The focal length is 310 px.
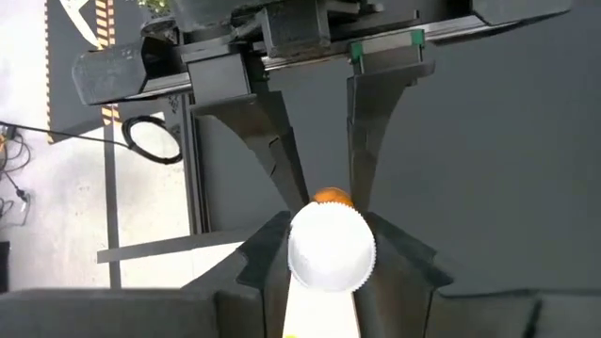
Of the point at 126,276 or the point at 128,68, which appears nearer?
the point at 128,68

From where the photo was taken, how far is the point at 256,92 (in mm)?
111

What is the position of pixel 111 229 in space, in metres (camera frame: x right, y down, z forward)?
(-1.007, 0.322, 1.620)

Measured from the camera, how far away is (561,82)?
32.7cm

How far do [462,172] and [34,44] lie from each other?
274.0 centimetres

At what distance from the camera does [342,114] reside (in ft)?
1.317

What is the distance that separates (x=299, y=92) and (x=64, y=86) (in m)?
2.112

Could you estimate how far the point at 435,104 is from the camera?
1.200ft

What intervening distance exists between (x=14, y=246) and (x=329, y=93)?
2352 mm

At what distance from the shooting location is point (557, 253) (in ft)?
1.006

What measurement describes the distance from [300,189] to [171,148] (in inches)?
60.10

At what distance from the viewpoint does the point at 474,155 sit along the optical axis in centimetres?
34.4

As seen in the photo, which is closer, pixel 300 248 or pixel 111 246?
pixel 300 248

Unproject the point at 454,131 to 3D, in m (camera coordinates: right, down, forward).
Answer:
(0.180, -0.044, 0.355)

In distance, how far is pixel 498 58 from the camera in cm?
35.0

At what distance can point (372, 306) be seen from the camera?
1.169 ft

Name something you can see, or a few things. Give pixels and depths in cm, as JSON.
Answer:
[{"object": "white cap", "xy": [331, 246], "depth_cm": 8.4}]
